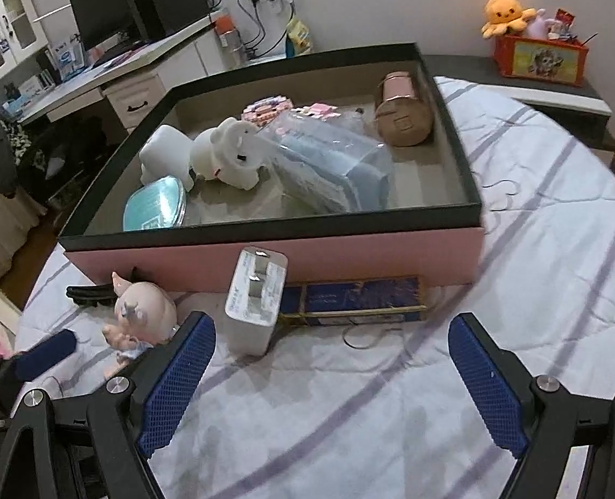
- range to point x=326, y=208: 19.8 cm.
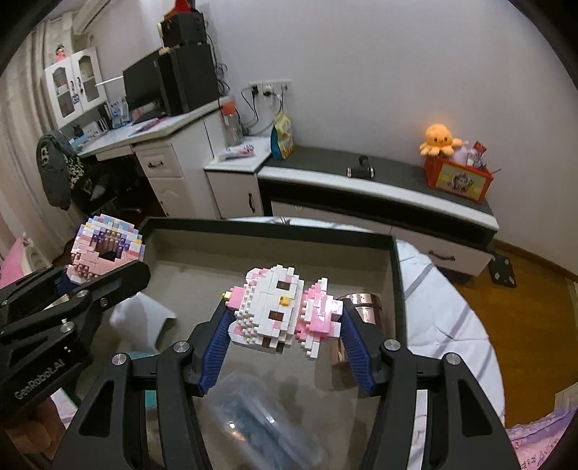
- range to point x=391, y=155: 101.3 cm.
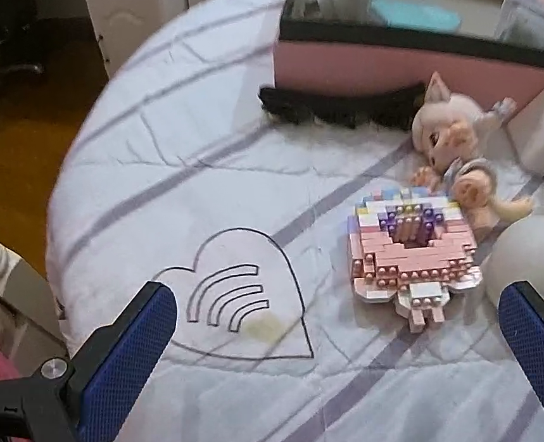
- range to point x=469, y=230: 14.3 cm.
